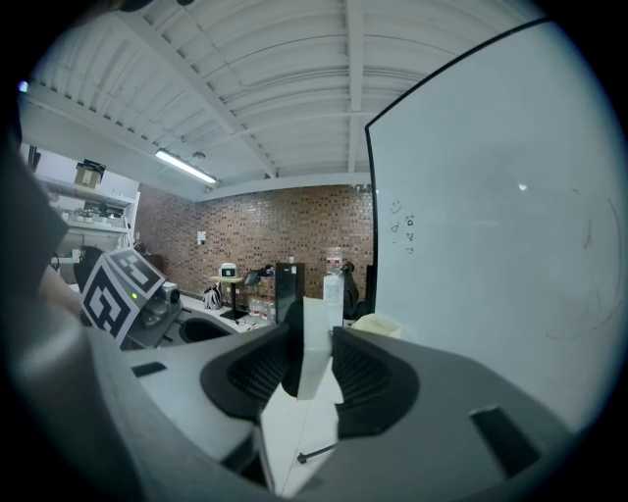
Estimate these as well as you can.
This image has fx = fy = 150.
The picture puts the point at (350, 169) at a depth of 8.2 feet.
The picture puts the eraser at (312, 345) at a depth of 0.3 feet.
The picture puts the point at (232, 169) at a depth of 8.7 feet.
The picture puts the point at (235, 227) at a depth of 9.5 feet.
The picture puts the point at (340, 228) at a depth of 8.3 feet.
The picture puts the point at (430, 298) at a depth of 1.0 feet.
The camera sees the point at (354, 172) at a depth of 8.4 feet.
